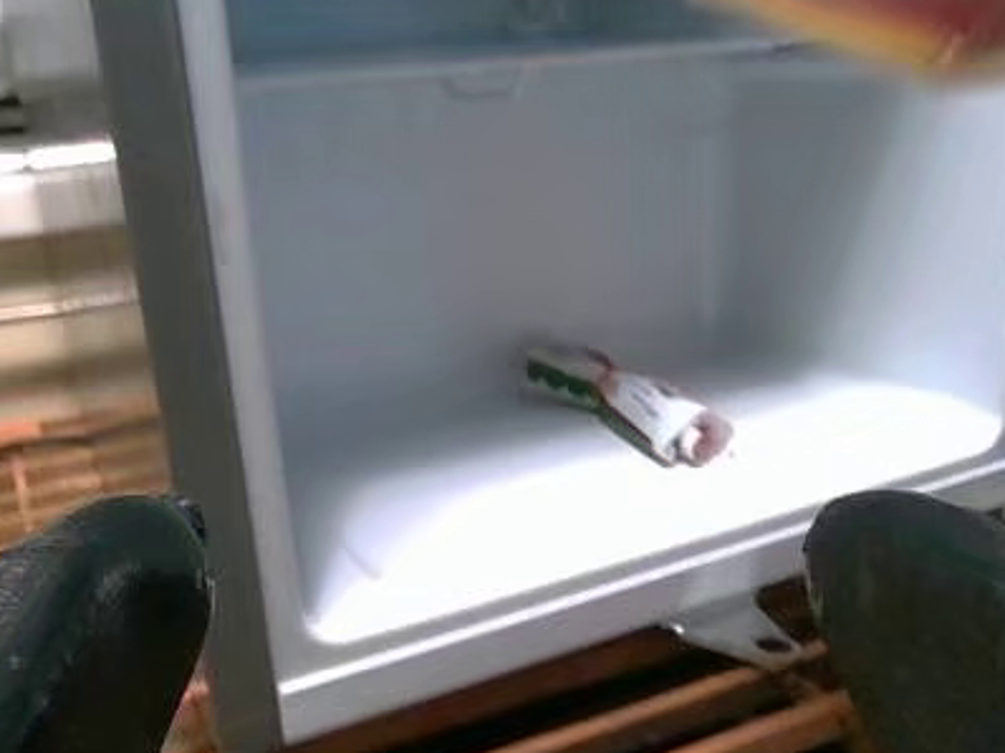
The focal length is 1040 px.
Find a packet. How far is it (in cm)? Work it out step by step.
Position in the image: (630, 405)
Opposite edges: (610, 429), (642, 374)
Size in the image = sqrt((642 - 610)^2 + (429 - 374)^2) = 64 px
True size: about 3.1 cm
Distance from the camera = focal length * true size / size in the image = 1040 * 3.1 / 64 = 50.4 cm
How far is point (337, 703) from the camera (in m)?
0.364
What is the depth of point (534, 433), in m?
0.523
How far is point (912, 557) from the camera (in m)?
0.086
